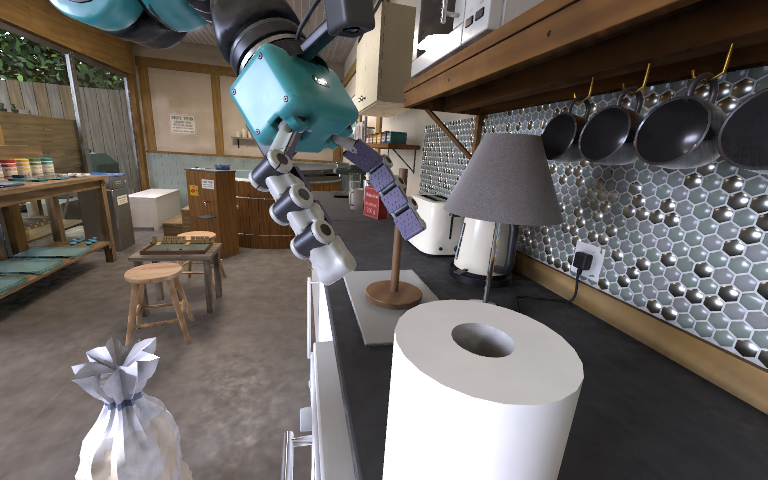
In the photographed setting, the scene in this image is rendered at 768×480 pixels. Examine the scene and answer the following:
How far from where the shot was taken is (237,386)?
1.68 m

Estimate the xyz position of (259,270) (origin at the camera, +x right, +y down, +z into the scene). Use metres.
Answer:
(-1.257, 0.308, 3.243)

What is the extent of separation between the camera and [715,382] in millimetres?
534

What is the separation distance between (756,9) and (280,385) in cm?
195.1

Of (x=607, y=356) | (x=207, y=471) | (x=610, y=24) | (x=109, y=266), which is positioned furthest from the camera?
(x=109, y=266)

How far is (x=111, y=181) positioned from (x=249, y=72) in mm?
4147

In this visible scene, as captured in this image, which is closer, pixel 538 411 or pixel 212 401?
pixel 538 411

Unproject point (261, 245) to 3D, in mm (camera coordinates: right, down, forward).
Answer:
(-1478, 66, 3875)

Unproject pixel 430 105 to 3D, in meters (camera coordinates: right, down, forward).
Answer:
(0.169, -0.490, 1.169)

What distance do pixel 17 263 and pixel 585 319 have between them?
3.65m

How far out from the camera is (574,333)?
670 millimetres

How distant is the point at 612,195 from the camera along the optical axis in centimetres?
72.2

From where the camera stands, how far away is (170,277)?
6.219 feet

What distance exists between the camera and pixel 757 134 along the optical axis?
0.40 m

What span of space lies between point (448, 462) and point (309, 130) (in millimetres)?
227

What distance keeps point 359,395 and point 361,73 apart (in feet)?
7.38

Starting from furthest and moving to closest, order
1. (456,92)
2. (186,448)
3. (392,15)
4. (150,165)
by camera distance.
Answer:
(150,165) > (392,15) > (186,448) > (456,92)

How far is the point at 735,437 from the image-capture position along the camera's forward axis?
0.43m

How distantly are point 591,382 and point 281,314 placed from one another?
7.302ft

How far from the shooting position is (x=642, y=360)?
1.939ft

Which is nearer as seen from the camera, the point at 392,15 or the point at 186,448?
the point at 186,448

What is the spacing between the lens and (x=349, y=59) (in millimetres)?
4720

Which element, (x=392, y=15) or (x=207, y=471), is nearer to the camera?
(x=207, y=471)
